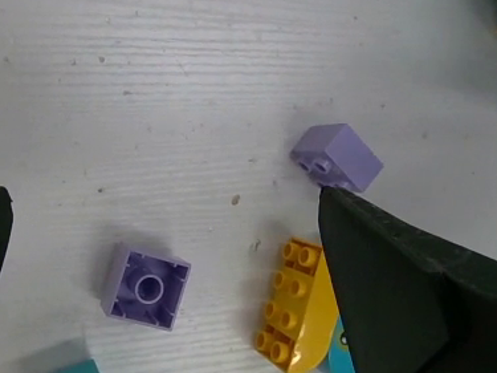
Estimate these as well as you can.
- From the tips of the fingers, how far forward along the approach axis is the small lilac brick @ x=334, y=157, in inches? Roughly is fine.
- 3 in.
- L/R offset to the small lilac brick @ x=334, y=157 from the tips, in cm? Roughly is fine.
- Right 8 cm.
